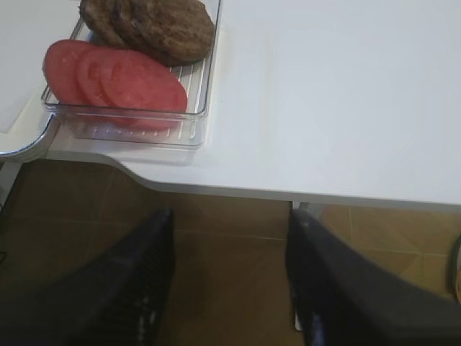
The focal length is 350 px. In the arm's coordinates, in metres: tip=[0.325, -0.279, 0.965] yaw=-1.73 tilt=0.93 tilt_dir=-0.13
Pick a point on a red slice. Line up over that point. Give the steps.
Red slice: pixel (63, 54)
Going straight down, the gripper lands at: (238, 309)
Offset right in the picture ≈ -0.143 m
Offset up in the picture ≈ 0.190 m
Picture right, in the arm's axes = (cos(yaw), sin(yaw)) = (cos(-1.73), sin(-1.73)) = (-0.159, -0.987)
Picture up, in the arm's axes = (-sin(yaw), cos(yaw)) = (0.987, -0.159)
Move = offset right × picture right + offset up × picture up = -0.143 × (-0.159, -0.987) + 0.190 × (0.987, -0.159) = (0.210, 0.111) m
New position = tip + move = (0.325, -0.279) + (0.210, 0.111) = (0.535, -0.168) m
Distance to move = √(0.210² + 0.111²) = 0.238 m
Lined up before moving (within 0.02 m)? 0.238 ≥ 0.02, so no
